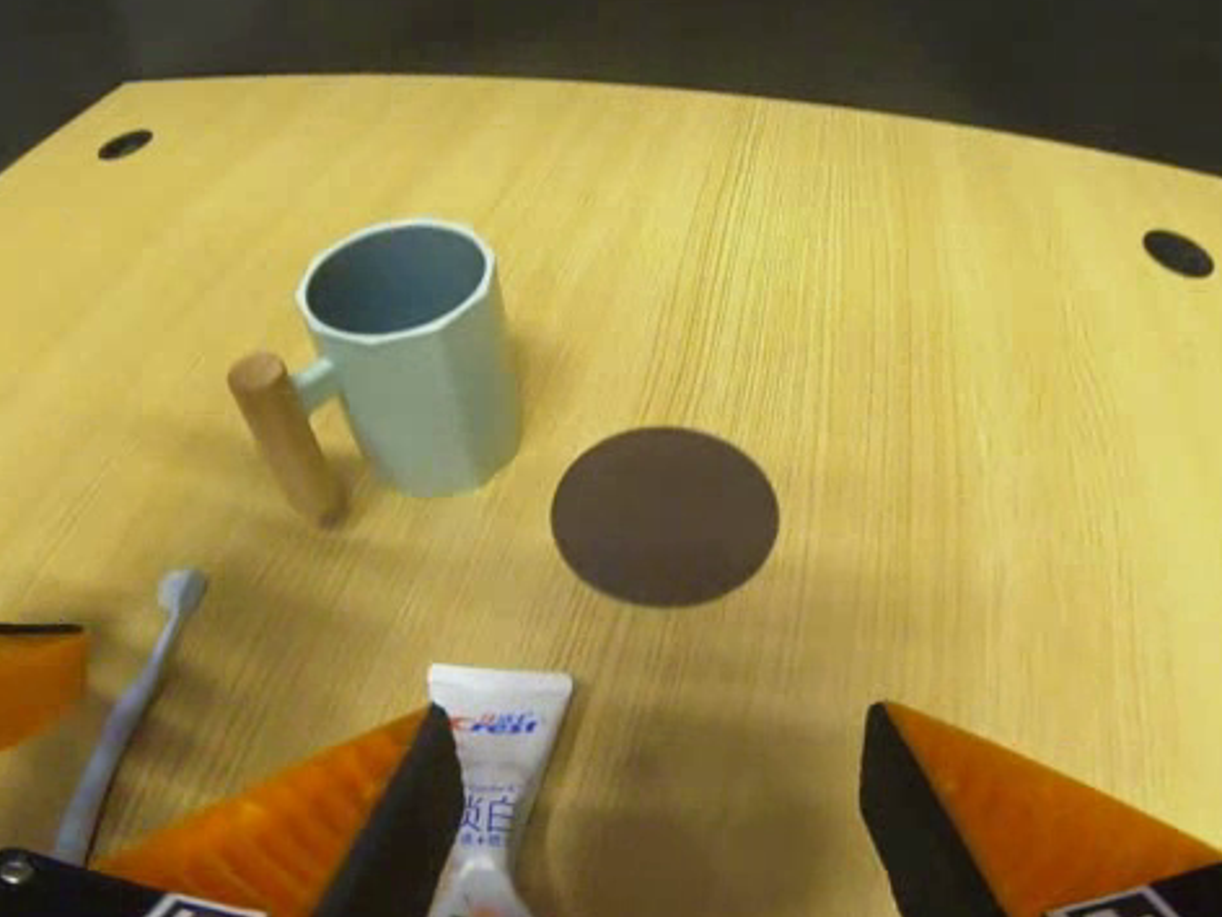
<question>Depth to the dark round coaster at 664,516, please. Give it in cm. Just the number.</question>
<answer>31.3</answer>
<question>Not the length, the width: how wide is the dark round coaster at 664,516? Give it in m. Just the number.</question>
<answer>0.084</answer>
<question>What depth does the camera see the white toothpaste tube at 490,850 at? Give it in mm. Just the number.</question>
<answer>211</answer>
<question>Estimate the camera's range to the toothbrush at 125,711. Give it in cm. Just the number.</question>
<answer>25.1</answer>
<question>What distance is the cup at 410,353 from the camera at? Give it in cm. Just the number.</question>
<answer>26.0</answer>
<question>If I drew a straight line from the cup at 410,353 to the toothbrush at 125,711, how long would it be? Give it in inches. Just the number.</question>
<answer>7.1</answer>
